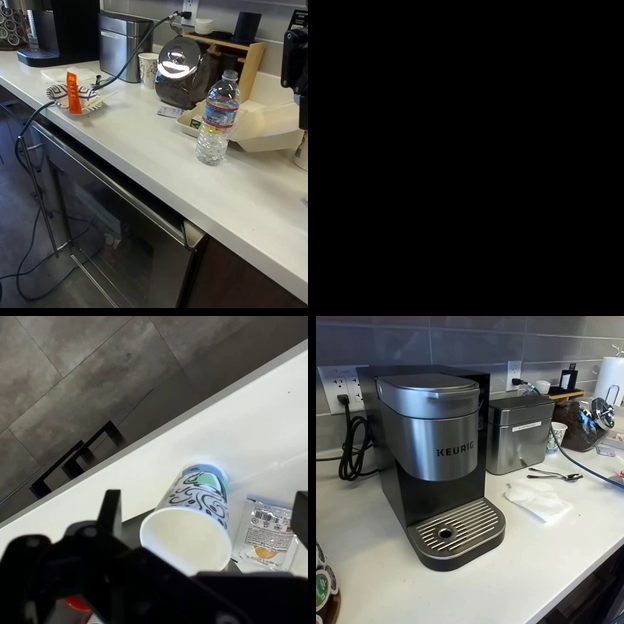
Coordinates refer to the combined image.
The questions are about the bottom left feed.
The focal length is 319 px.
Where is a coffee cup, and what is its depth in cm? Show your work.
Pixel: (195, 517)
Edge pixels: (142, 522), (228, 517)
Apparent size = √((228 - 142)² + (522 - 517)²) = 86 px
True size ≈ 8.0 cm
Distance = focal length × true size / apparent size = 319 × 8.0 / 86 = 29.7 cm
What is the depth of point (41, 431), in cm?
148.2
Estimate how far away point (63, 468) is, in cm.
57.9
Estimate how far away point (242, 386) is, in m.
0.323
